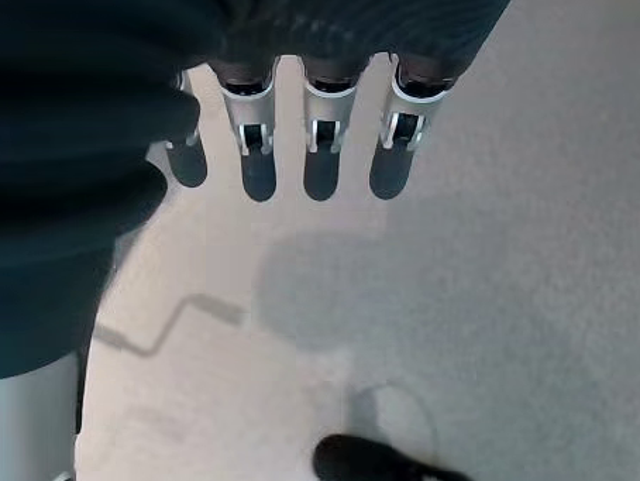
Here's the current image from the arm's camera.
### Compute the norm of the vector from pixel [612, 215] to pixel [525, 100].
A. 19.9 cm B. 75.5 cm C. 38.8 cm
A

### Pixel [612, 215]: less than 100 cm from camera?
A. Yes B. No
A

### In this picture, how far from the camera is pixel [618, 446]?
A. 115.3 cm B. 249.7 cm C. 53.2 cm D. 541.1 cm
C

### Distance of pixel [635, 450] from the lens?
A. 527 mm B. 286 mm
A

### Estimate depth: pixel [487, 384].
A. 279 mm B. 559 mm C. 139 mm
B

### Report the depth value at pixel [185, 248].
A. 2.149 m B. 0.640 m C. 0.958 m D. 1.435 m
B

